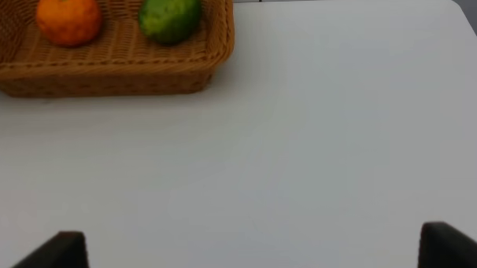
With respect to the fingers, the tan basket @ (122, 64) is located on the left.
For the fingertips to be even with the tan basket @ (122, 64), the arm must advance 0.381 meters.
